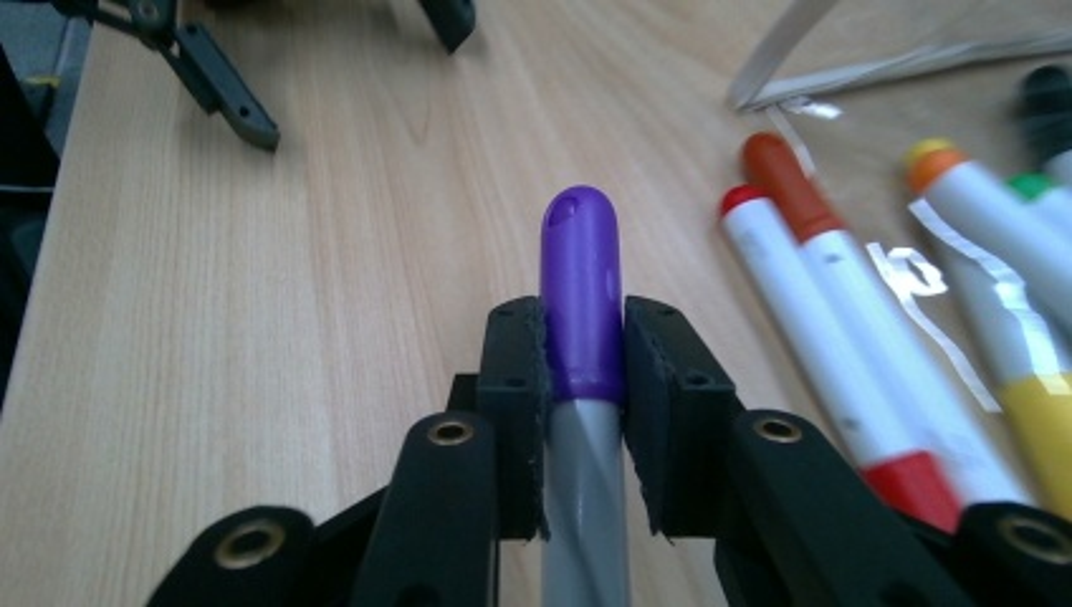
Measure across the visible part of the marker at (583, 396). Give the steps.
True size ≈ 1.1 cm
Endpoints: (555, 397), (624, 396)
Size in pixels = √((624 − 555)² + (397 − 396)²) = 69 px
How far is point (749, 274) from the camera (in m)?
0.170
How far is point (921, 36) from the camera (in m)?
0.239
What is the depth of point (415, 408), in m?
0.146
